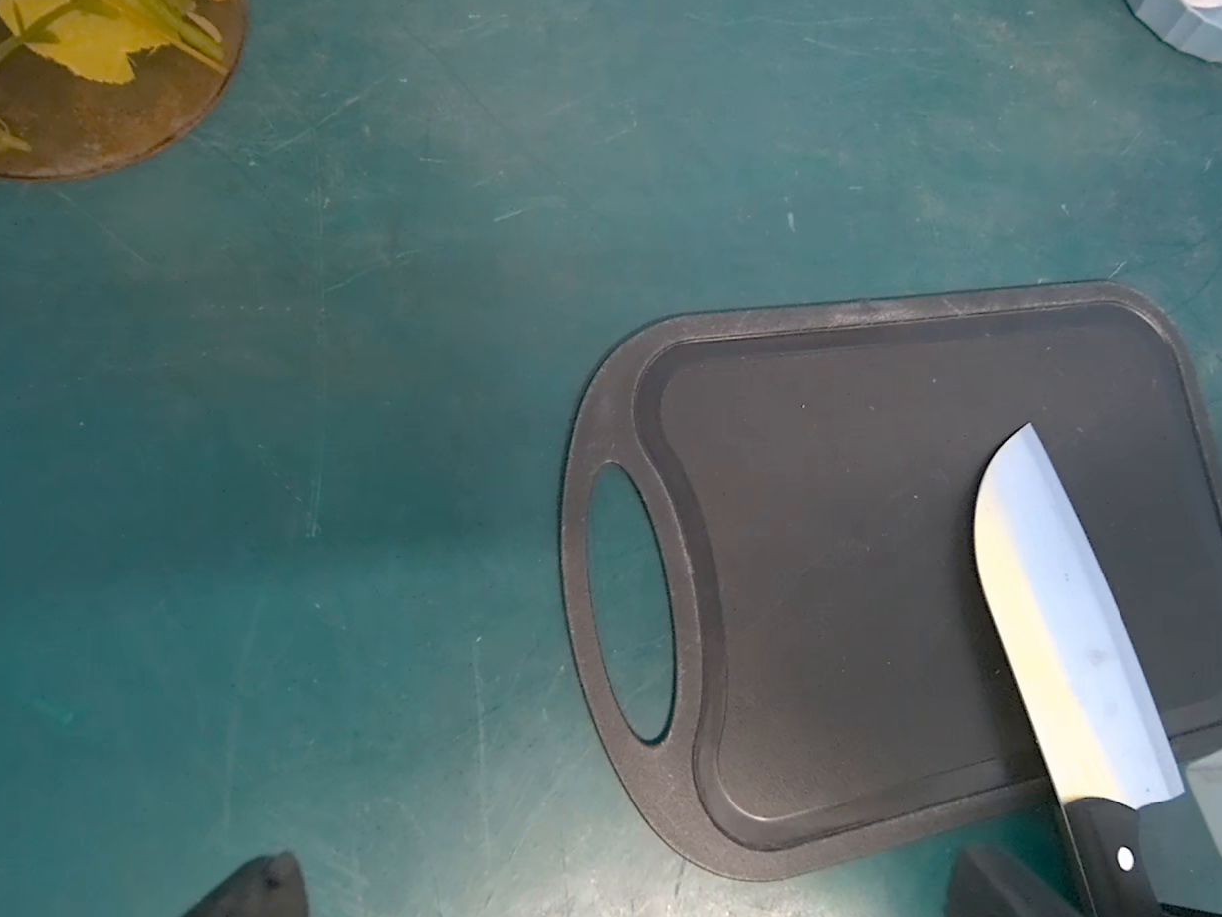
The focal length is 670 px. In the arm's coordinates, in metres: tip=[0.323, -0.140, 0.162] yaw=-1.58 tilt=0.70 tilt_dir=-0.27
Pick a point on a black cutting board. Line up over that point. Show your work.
Black cutting board: pixel (805, 434)
Where the gripper would land: (545, 705)
Offset right in the image ≈ 0.102 m
Offset up in the image ≈ 0.095 m
Image right, in the arm's axes = (cos(yaw), sin(yaw)) = (cos(-1.58), sin(-1.58)) = (-0.009, -1.000)
Image up, in the arm's axes = (-sin(yaw), cos(yaw)) = (1.000, -0.009)
Move = offset right * image right + offset up * image up = 0.102 * (-0.009, -1.000) + 0.095 * (1.000, -0.009) = (0.094, -0.103) m
New position = tip + move = (0.323, -0.140) + (0.094, -0.103) = (0.417, -0.243) m
Length of the move = sqrt(0.094^2 + (-0.103)^2) = 0.139 m
Lined up already (within 0.02 m)? 0.139 >= 0.02, so no
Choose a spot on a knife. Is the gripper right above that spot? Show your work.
Knife: pixel (1057, 616)
Where the gripper would land: (545, 705)
Offset right in the image ≈ 0.197 m
Offset up in the image ≈ 0.027 m
Image right, in the arm's axes = (cos(yaw), sin(yaw)) = (cos(-1.58), sin(-1.58)) = (-0.009, -1.000)
Image up, in the arm's axes = (-sin(yaw), cos(yaw)) = (1.000, -0.009)
Move = offset right * image right + offset up * image up = 0.197 * (-0.009, -1.000) + 0.027 * (1.000, -0.009) = (0.025, -0.197) m
New position = tip + move = (0.323, -0.140) + (0.025, -0.197) = (0.348, -0.337) m
Length of the move = sqrt(0.025^2 + (-0.197)^2) = 0.199 m
Lined up (within 0.02 m)? 0.199 >= 0.02, so no
